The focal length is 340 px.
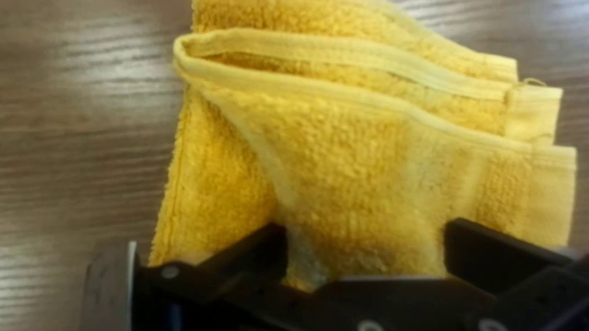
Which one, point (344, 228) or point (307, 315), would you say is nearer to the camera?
point (307, 315)

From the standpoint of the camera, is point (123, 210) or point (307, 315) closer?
point (307, 315)

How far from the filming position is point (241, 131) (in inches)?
4.93

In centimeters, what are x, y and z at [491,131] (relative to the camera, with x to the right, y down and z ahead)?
(7.9, -1.4, 13.5)

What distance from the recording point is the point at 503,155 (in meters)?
0.13

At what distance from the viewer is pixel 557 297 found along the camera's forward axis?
0.254ft

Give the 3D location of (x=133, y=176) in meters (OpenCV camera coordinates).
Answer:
(-0.063, 0.004, 0.133)

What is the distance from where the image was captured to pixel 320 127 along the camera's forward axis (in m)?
0.12

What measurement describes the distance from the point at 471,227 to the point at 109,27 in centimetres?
15.7

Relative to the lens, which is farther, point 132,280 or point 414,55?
point 414,55

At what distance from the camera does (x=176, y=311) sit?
8.7cm

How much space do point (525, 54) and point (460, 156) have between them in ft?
0.18

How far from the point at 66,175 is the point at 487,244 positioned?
159 mm

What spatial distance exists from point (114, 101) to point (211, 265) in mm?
78

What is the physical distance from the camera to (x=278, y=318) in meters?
0.07

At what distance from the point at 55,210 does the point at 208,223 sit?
0.06 m

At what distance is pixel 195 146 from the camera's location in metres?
0.12

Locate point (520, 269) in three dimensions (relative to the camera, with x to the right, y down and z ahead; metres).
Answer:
(0.072, 0.033, 0.107)

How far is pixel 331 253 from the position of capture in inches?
5.16

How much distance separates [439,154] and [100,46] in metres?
0.14

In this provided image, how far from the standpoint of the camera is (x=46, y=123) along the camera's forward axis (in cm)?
13.1
